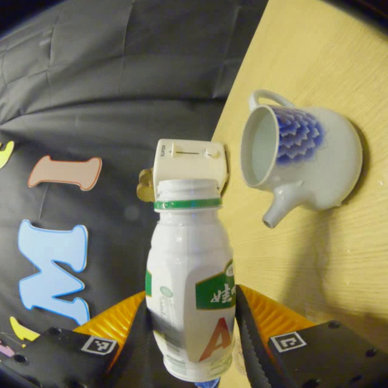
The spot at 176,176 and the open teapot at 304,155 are 32 centimetres apart.
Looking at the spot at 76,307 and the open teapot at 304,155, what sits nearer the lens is the open teapot at 304,155.
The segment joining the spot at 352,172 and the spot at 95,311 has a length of 64 centimetres.
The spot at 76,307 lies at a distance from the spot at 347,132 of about 69 centimetres.
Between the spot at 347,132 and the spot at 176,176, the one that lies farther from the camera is the spot at 176,176.
